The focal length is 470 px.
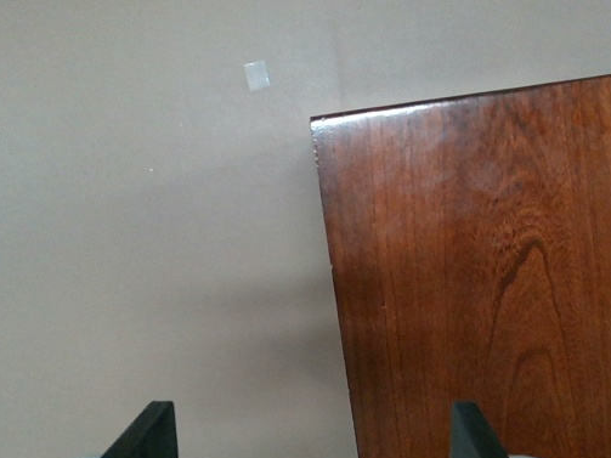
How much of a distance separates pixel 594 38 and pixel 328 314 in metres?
0.439

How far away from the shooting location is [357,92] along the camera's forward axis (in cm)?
54.6

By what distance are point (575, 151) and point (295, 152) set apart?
0.301 m

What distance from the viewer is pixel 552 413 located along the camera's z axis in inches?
14.74

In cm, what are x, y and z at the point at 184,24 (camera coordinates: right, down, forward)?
(-13.5, -22.8, 54.4)

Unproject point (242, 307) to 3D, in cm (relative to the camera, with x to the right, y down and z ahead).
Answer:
(-7.8, 9.9, 58.4)

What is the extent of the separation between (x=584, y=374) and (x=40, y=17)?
660 mm

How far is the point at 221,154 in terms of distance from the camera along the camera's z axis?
0.561 meters

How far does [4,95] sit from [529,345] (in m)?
0.616

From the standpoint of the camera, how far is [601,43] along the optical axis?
528 millimetres

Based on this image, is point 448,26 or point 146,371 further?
point 146,371

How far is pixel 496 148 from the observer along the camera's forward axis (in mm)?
348

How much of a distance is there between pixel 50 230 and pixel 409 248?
45.1 cm

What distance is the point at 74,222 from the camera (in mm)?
580

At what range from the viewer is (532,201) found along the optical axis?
0.351 metres

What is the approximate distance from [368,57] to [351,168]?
0.791 ft

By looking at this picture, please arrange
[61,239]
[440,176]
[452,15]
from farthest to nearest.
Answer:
[61,239] > [452,15] > [440,176]

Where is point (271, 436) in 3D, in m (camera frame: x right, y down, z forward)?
(-0.045, 0.274, 0.605)

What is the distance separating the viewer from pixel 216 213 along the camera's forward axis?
571mm

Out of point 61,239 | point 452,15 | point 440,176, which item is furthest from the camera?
point 61,239

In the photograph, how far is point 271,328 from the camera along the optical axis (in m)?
0.586

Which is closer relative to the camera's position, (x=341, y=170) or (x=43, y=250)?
(x=341, y=170)

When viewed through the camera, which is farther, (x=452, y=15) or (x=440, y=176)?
(x=452, y=15)
